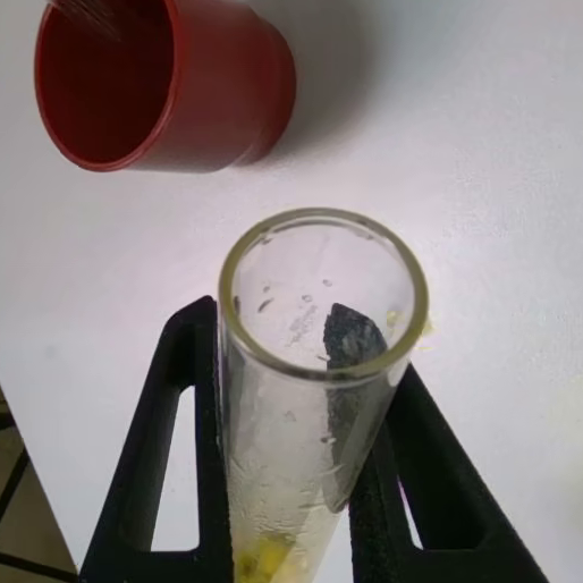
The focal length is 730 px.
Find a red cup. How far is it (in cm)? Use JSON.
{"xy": [210, 74], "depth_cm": 27.5}
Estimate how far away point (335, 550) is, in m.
0.354
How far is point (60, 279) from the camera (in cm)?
45.4
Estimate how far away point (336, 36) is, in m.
0.321
